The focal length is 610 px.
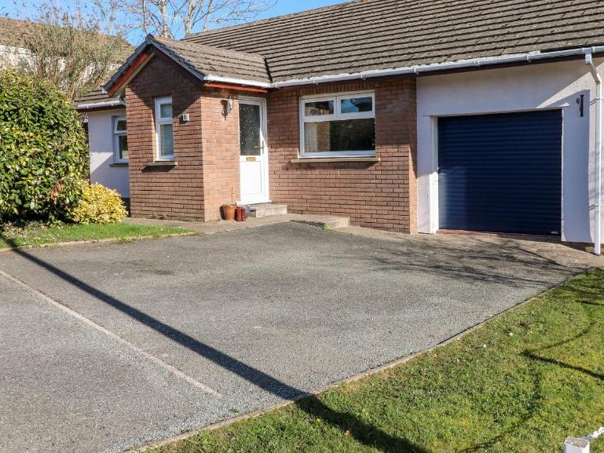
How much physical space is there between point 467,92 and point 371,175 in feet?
8.27

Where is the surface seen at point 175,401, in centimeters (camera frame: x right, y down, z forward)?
(-86, 119, 426)

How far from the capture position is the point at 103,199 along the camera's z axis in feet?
41.2

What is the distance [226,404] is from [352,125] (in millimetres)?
9524

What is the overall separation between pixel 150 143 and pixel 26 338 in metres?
9.10

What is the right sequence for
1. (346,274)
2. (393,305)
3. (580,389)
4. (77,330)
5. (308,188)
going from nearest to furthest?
(580,389) < (77,330) < (393,305) < (346,274) < (308,188)

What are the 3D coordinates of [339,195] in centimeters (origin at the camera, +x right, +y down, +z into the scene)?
(81, -66, 1315)

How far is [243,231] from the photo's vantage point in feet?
39.1

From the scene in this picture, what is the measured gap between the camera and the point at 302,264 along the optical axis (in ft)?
30.0

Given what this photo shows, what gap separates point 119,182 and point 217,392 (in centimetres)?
1435

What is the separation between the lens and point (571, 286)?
7.74 meters

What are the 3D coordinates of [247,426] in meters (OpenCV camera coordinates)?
(-0.34, 1.25, 3.88)

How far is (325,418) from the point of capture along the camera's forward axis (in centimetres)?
402

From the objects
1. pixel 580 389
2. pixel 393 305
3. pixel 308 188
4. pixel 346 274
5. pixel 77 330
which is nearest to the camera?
pixel 580 389

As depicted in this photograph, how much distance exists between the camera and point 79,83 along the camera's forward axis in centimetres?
2242

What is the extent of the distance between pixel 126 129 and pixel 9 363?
532 inches

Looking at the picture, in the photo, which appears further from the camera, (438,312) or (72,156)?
(72,156)

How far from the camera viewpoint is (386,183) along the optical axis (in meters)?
12.4

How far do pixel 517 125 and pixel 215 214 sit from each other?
250 inches

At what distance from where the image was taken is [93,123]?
18280 millimetres

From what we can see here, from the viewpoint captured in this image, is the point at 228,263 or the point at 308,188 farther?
the point at 308,188

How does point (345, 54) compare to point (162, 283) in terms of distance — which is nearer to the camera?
point (162, 283)

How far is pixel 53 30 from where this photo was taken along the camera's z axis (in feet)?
70.4
